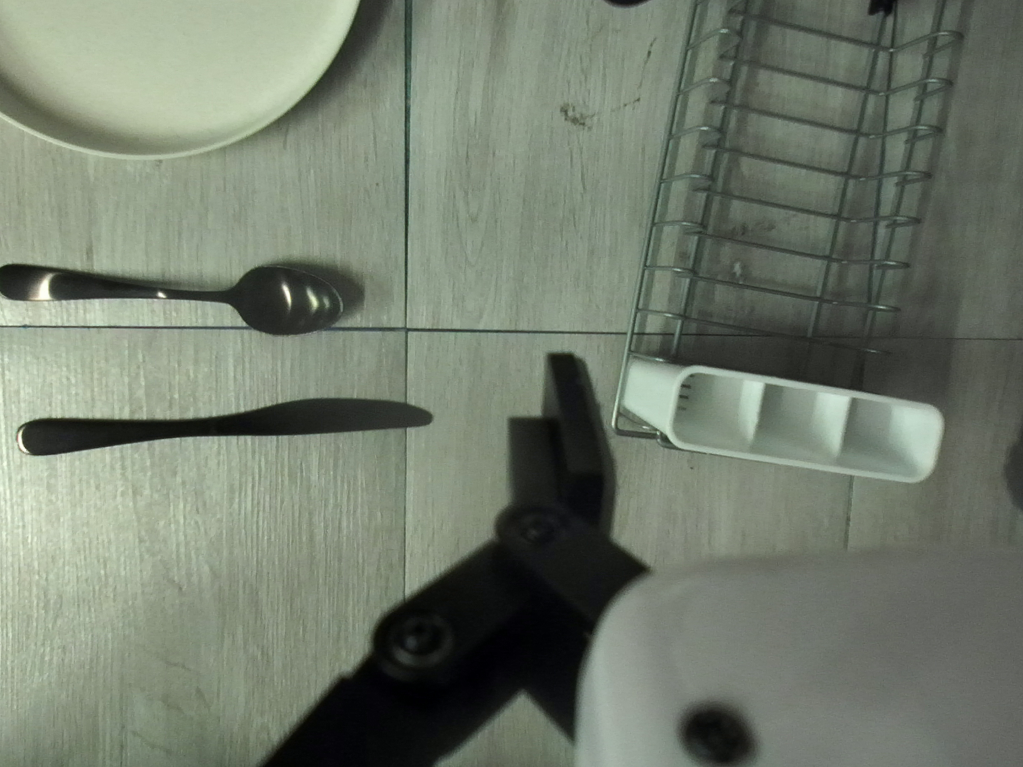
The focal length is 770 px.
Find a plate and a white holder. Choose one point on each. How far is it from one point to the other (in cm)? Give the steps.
Plate: pixel (130, 78), depth ≈ 42.8 cm
White holder: pixel (732, 414), depth ≈ 41.0 cm
Offset in the image plane ≈ 38.0 cm
Depth offset = 42.8 - 41.0 = 1.8 cm
Total distance = sqrt(offset in the image plane^2 + depth offset^2) = sqrt(38.0^2 + 1.8^2) = 38.0 cm
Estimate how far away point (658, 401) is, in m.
0.419
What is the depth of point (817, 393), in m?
0.414
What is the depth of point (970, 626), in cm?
7.4
